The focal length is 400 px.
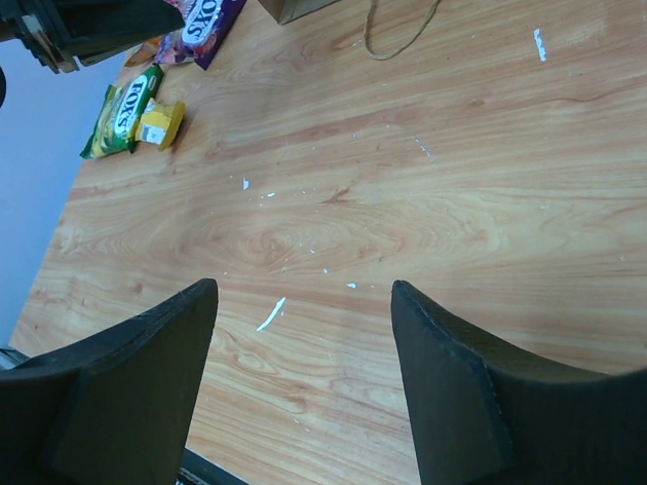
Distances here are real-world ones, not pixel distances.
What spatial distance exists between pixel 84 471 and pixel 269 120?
353 mm

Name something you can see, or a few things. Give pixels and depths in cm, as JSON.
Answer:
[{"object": "yellow wrapper", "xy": [160, 122], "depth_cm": 49.2}]

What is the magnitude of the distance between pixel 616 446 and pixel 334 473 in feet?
0.70

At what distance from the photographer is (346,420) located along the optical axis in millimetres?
233

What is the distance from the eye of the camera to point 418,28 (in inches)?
12.05

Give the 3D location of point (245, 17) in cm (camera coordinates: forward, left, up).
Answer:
(49.6, 9.8, 28.3)

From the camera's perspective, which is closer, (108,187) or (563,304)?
(563,304)

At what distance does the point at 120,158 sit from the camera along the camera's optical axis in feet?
1.94

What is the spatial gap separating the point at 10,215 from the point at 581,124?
80.6cm

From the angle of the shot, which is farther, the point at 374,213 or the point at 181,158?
the point at 181,158

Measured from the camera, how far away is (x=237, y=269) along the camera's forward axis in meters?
0.34

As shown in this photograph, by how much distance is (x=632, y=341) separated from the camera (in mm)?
168

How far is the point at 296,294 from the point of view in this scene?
0.29m

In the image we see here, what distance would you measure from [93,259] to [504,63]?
1.715 feet

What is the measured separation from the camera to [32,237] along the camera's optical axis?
686mm

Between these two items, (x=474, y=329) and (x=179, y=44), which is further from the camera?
(x=179, y=44)

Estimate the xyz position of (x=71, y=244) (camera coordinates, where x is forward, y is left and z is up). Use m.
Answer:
(0.596, 0.382, -0.002)

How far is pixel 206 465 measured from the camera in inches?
11.36
